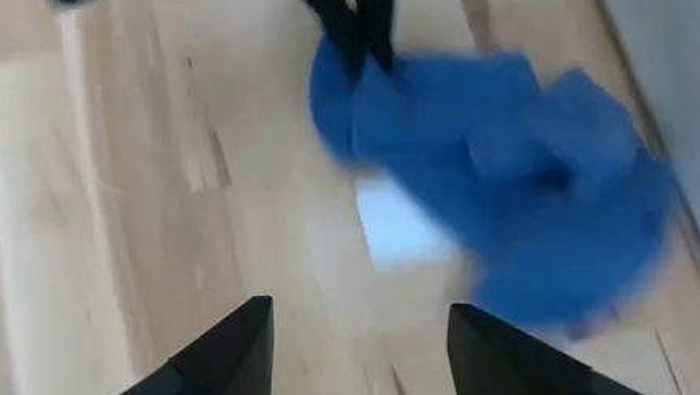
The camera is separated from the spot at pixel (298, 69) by 0.227 m.
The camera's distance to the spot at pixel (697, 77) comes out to 0.195 m.
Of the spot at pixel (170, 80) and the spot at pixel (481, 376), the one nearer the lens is the spot at pixel (481, 376).
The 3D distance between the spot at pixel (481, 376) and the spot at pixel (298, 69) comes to 0.169 m.
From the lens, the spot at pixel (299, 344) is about 0.200 m away.
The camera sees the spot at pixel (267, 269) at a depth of 0.207 m.
